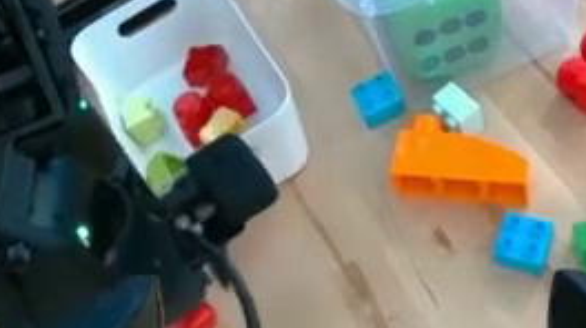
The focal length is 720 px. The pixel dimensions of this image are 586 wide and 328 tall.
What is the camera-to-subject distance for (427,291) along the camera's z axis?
49.0cm

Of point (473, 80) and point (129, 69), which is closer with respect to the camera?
point (473, 80)

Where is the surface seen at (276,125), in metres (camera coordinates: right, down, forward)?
(-0.012, -0.028, 0.523)

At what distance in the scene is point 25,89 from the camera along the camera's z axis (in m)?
0.326

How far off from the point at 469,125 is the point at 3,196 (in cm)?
33.6

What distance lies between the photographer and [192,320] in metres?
0.504

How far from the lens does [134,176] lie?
0.396m

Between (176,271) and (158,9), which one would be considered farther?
(158,9)

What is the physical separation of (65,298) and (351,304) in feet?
0.775

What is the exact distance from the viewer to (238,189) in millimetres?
439

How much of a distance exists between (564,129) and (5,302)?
0.394m

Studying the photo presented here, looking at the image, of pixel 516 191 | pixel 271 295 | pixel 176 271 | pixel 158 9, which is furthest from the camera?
pixel 158 9

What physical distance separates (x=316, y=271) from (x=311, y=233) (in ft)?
0.103

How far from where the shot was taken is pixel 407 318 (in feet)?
1.590

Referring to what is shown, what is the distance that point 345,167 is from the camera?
565mm

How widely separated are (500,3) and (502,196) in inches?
5.16

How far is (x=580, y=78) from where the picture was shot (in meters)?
0.508

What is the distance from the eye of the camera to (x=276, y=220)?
0.558 meters

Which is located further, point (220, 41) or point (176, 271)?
point (220, 41)

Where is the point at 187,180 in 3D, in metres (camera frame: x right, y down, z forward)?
(-0.066, 0.011, 0.456)

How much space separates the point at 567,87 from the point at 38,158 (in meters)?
0.374

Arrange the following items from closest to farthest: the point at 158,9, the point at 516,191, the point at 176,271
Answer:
the point at 176,271
the point at 516,191
the point at 158,9

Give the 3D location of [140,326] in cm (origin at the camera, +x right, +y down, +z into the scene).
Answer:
(-1.9, 2.1, 9.2)
